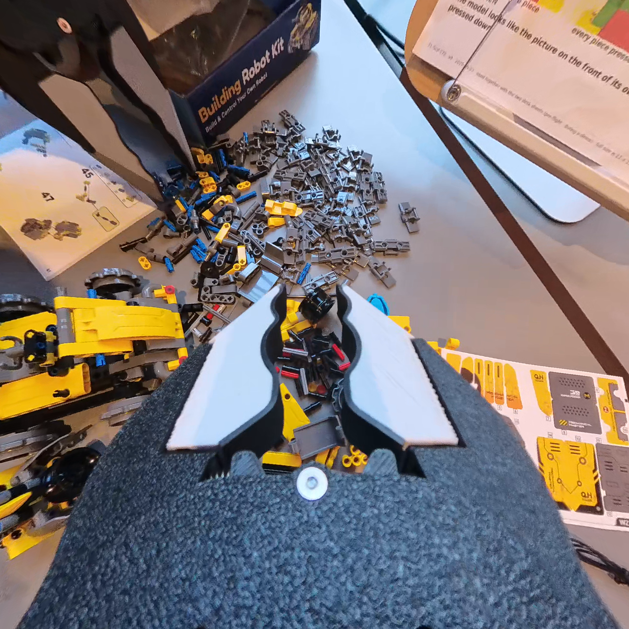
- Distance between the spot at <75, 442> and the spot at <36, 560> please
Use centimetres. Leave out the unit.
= 8.1
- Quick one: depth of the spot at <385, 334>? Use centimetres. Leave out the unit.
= 9.9
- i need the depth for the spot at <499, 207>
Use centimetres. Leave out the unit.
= 30.3
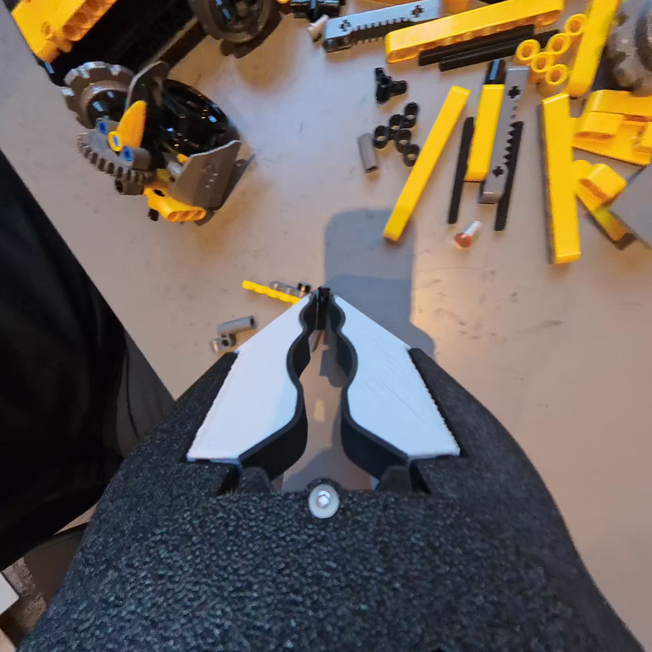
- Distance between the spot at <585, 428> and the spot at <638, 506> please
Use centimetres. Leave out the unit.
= 4.9
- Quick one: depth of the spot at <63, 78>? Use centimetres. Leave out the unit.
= 14.1
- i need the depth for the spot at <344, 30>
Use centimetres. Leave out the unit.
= 13.1
